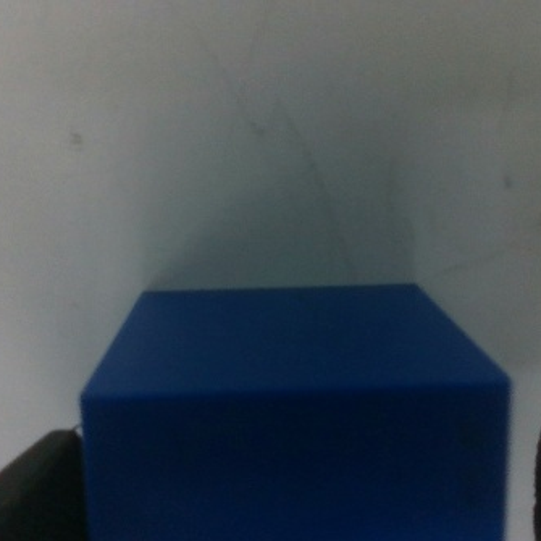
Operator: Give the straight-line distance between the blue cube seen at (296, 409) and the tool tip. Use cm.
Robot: Looks like 2.7 cm.
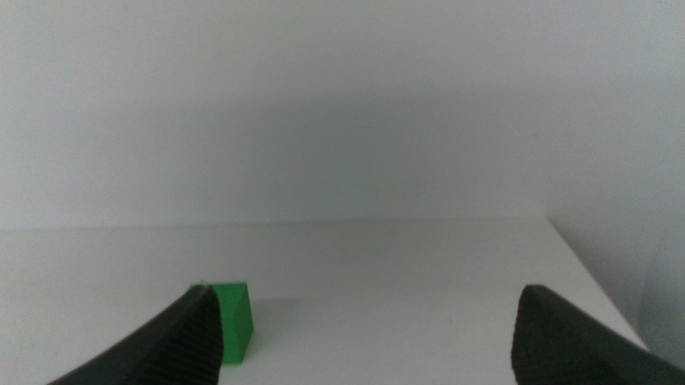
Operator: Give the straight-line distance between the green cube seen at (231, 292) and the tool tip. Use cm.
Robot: Looks like 31.6 cm.
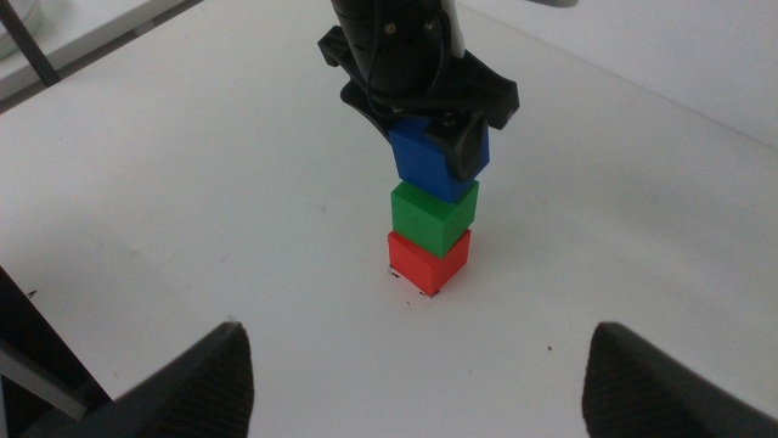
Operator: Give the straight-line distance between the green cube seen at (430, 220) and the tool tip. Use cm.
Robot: Looks like 28.7 cm.
